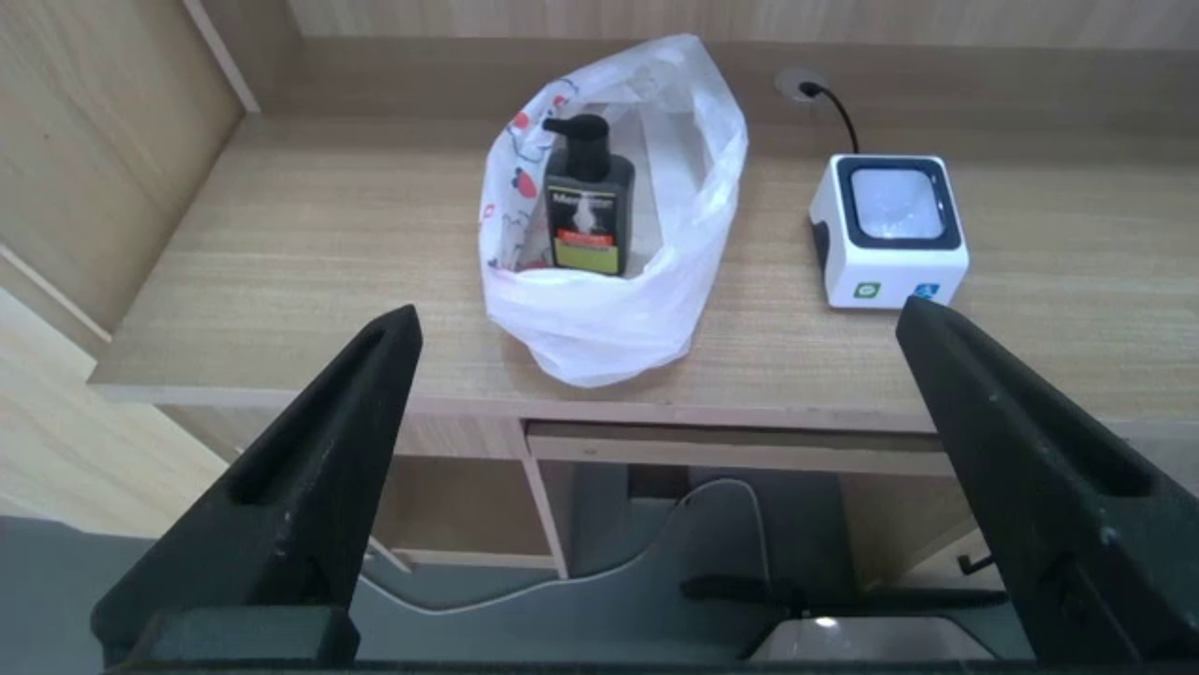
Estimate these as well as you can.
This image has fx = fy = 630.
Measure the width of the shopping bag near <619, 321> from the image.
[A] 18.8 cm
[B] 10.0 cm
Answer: [A]
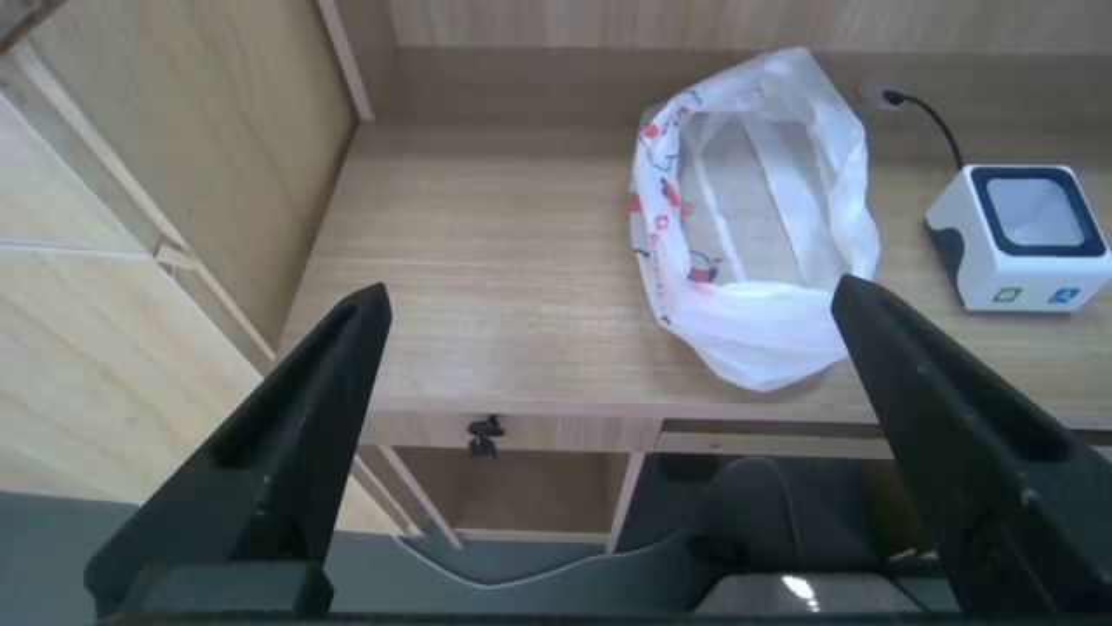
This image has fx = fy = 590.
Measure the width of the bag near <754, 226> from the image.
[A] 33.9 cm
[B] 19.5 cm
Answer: [B]
